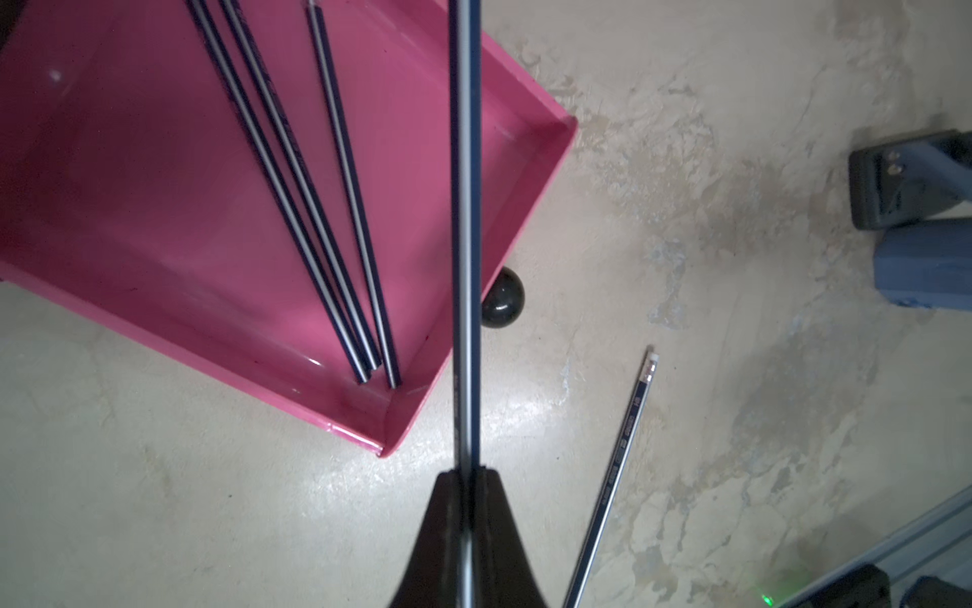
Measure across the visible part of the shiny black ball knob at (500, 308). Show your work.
True size: about 2.6 cm
Edge pixels: (490, 327), (518, 277)
Size in pixels = sqrt((518 - 490)^2 + (327 - 277)^2) = 57 px
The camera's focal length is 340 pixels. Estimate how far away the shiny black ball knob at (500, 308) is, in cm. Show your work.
Depth = focal length * true size / size in pixels = 340 * 2.6 / 57 = 15.5 cm
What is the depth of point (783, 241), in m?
0.242
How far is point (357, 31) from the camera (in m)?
0.163
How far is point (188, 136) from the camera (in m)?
0.148
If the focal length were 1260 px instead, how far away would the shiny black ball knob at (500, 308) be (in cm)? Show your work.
Depth = focal length * true size / size in pixels = 1260 * 2.6 / 57 = 57.5 cm
